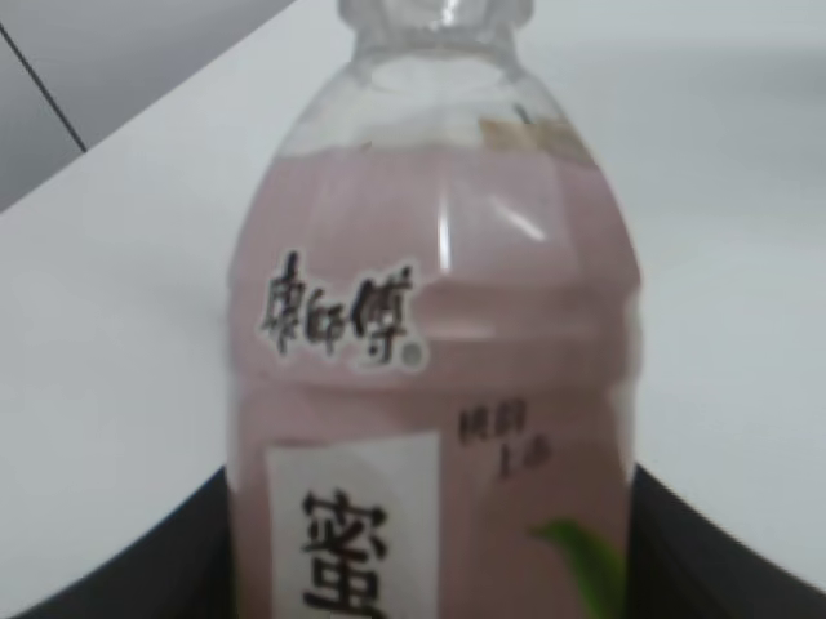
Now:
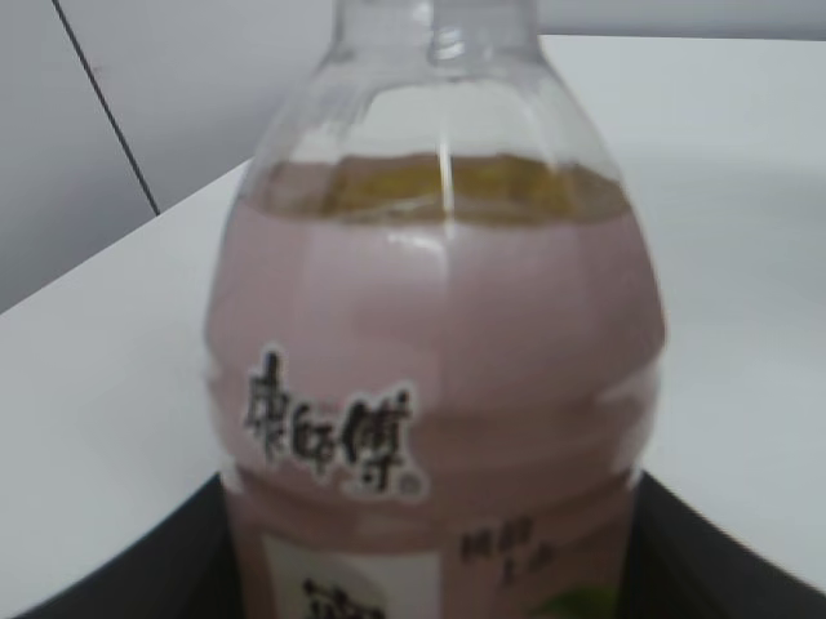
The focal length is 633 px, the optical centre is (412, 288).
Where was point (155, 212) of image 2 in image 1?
[81, 147]
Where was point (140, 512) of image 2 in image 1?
[91, 453]
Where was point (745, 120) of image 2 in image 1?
[692, 0]
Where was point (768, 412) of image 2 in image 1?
[716, 293]
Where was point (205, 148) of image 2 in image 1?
[131, 77]
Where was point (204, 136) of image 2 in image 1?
[128, 62]
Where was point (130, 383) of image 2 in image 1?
[71, 327]
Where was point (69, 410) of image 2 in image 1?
[9, 360]
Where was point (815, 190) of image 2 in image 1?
[762, 66]
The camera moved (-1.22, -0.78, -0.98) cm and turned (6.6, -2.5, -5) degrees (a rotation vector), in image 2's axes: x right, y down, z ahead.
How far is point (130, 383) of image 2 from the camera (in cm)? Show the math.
Same point in image 1: (71, 327)
Lens distortion: small
Corrected for the turn = (71, 327) rotated by (-6.6, 2.5, 5) degrees = (97, 371)
Shift in x = 97 - 130 = -33 px
Pixels from centre = 97 - 412 = -315 px
Depth = (focal length * move right - pixels from centre * move ahead) / shift = (633 * (-1.22) - (-315) * (-0.98)) / (-33) = (-772.26 - 308.7) / (-33) = -1080.96 / (-33) = 32.8 cm
